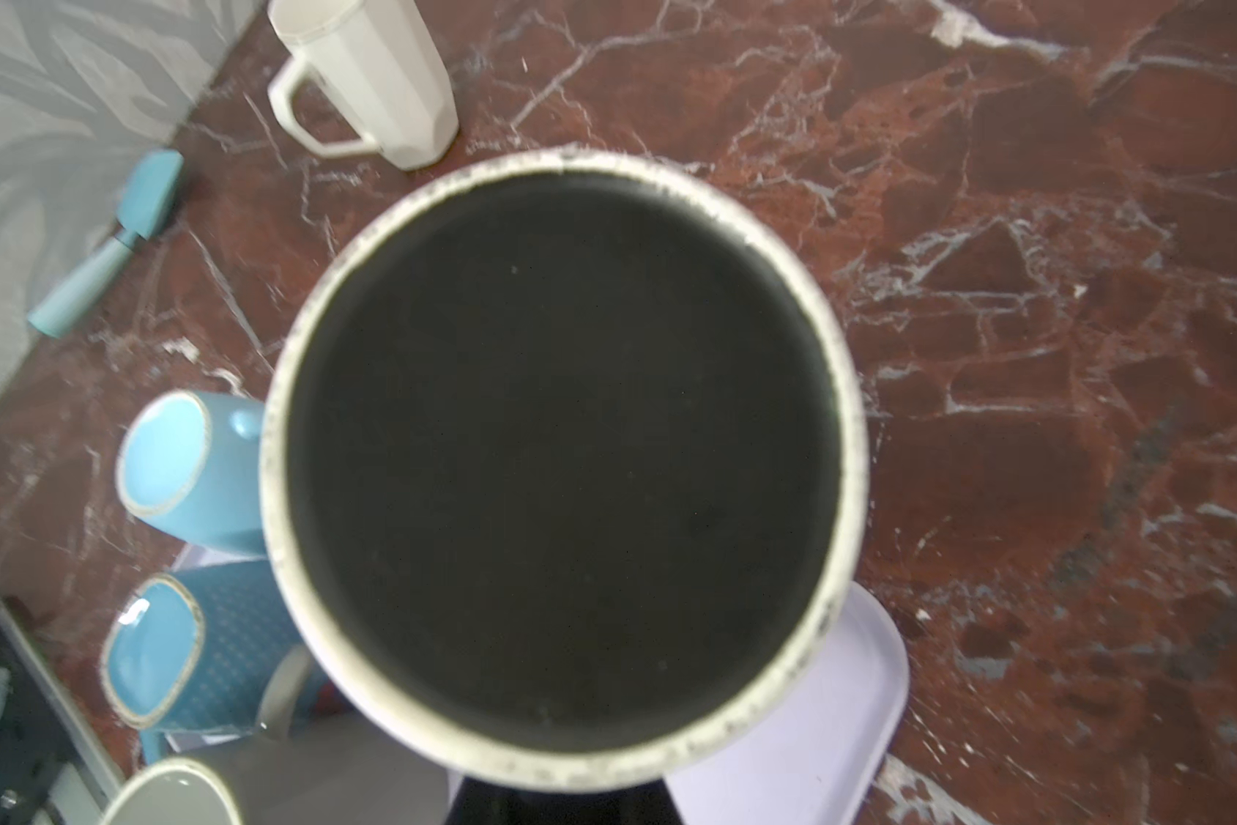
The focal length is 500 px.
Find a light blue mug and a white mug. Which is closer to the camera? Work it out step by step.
Light blue mug: pixel (186, 465), depth ≈ 22.6 cm
White mug: pixel (362, 47), depth ≈ 29.8 cm
Depths: 22.6 < 29.8
Answer: light blue mug
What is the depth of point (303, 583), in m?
0.067
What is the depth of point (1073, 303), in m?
0.226
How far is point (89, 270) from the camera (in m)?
0.470
